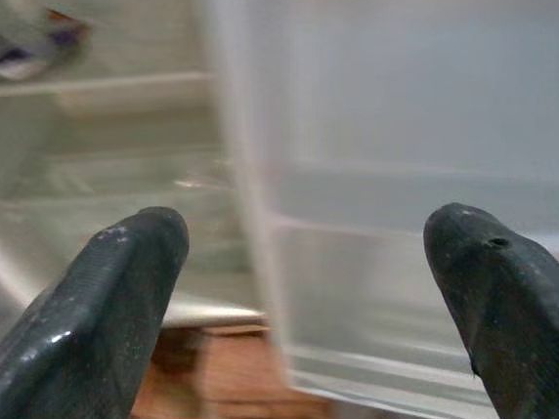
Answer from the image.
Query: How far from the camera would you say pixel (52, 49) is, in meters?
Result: approximately 0.469 m
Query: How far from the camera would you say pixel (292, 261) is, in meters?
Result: approximately 0.361 m
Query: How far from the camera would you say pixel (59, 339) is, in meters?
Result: approximately 0.055 m
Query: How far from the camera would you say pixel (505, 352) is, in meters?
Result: approximately 0.069 m
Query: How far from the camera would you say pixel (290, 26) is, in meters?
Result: approximately 0.228 m
